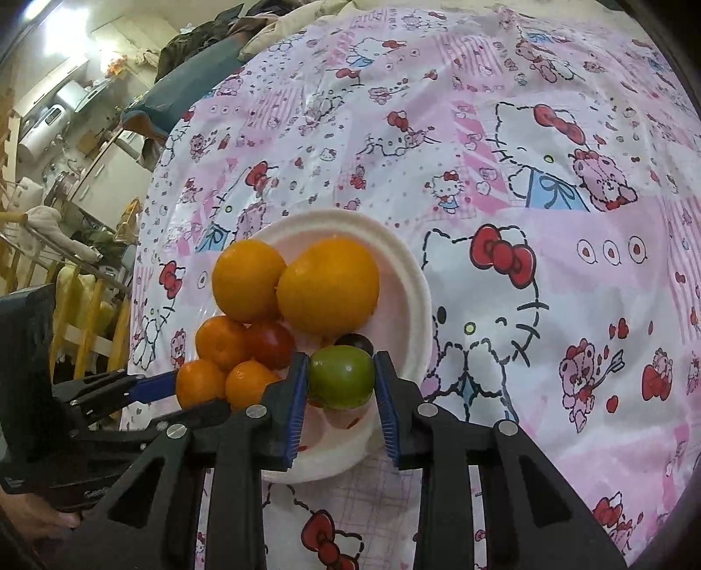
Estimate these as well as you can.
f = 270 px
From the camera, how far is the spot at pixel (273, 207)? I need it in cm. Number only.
25.2
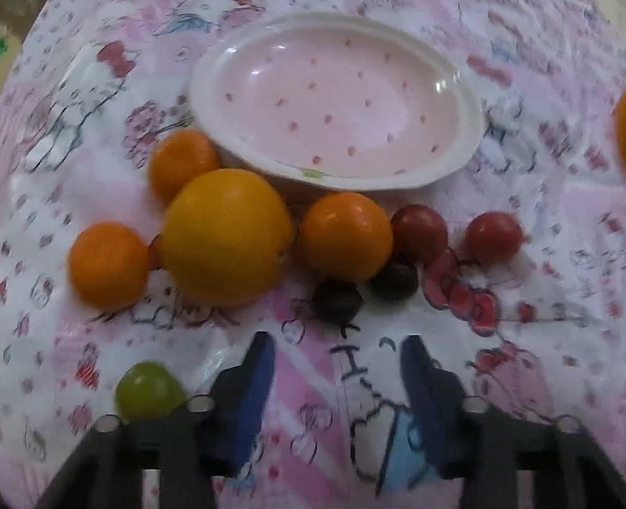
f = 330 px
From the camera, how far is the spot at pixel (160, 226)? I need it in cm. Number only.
16.7
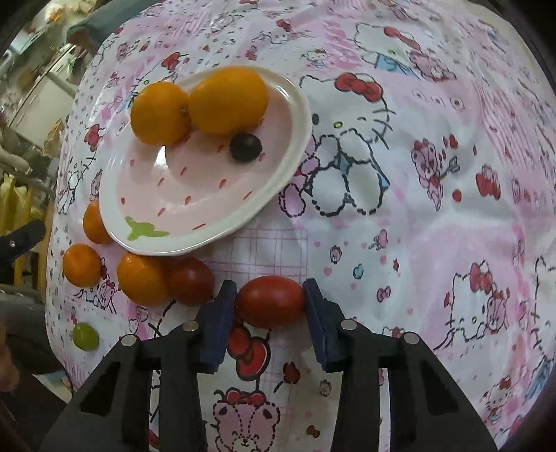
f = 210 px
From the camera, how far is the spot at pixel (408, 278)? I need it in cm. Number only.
10.4
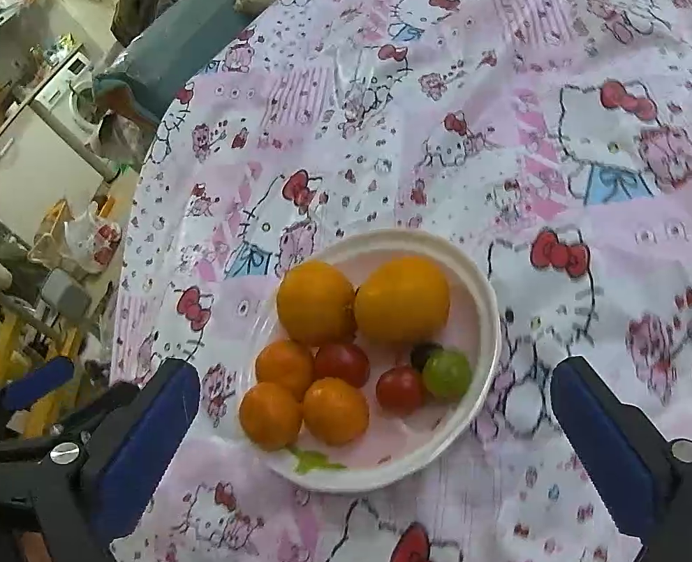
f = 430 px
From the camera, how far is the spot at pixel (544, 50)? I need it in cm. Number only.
35.1
